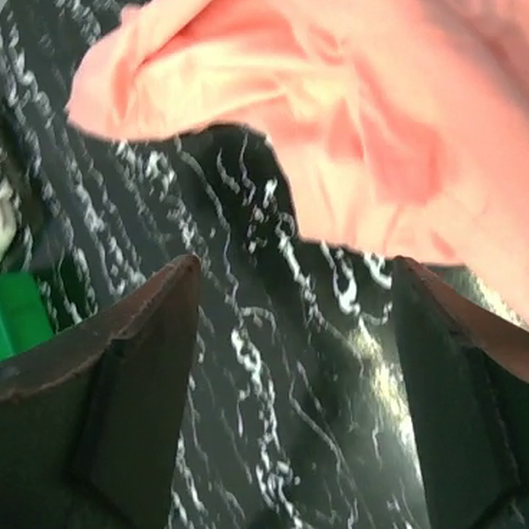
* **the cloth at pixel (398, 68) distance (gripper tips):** 20.0 cm
